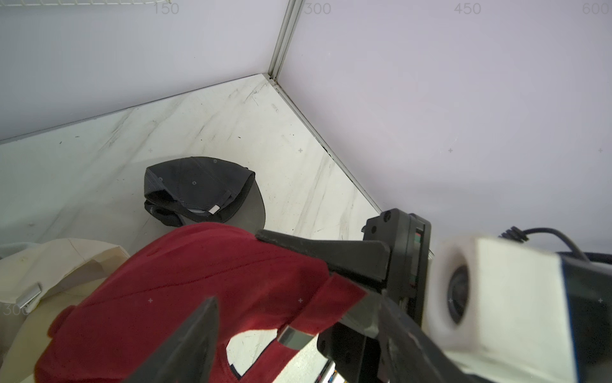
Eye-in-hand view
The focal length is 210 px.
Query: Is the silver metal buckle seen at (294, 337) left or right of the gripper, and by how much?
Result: left by 0.4 centimetres
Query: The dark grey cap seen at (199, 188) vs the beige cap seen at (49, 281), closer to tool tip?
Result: the beige cap
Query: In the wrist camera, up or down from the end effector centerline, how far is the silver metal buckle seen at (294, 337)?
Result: down by 3.8 centimetres
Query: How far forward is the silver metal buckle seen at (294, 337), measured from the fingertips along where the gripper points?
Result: about 1.1 centimetres
